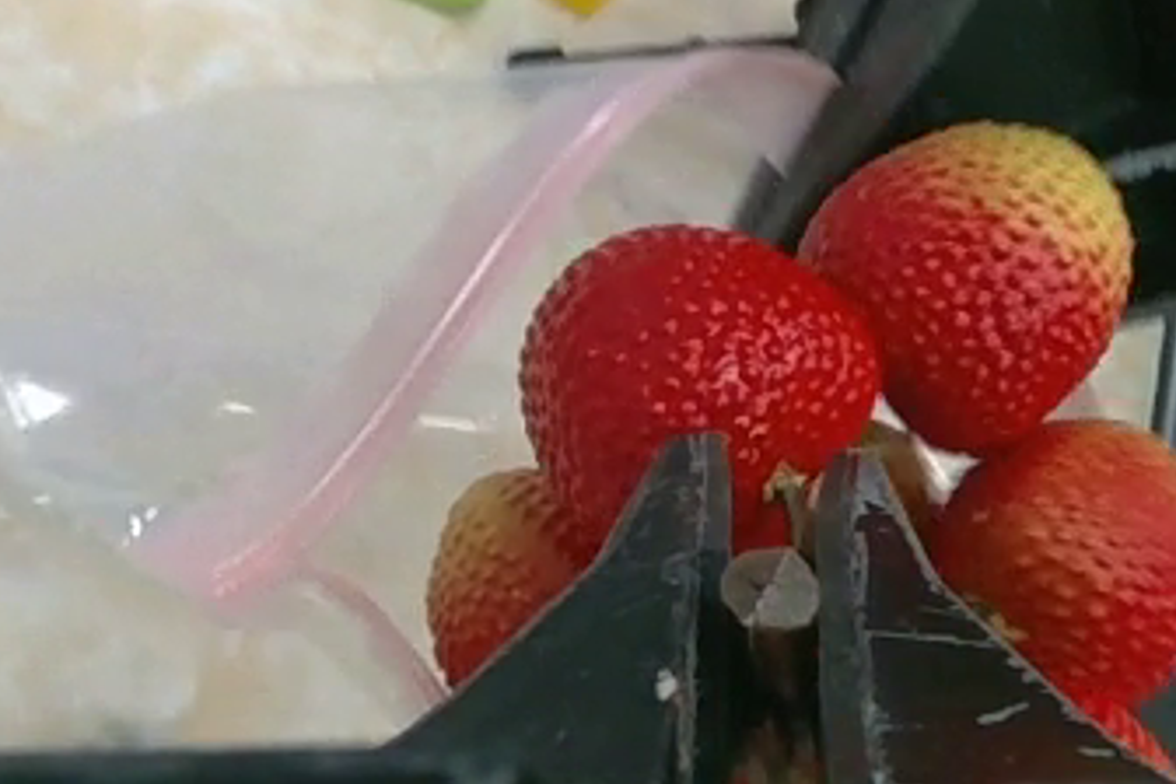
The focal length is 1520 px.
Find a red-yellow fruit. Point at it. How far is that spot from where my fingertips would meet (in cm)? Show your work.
Where the fingertips would meet: pixel (773, 491), depth ≈ 14.9 cm
Red-yellow fruit: pixel (971, 239), depth ≈ 16.1 cm
Forward = object depth − fingertip depth = 16.1 − 14.9 = 1.2 cm
Right of the fingertips ≈ 2.1 cm
Down from the fingertips ≈ -2.5 cm
Straight-line distance = √(forward² + right² + down²) = √(1.2² + 2.1² + (-2.5)²) = 3.5 cm
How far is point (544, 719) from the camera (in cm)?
8.3
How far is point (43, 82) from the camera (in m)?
0.480
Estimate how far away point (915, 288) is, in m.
0.162
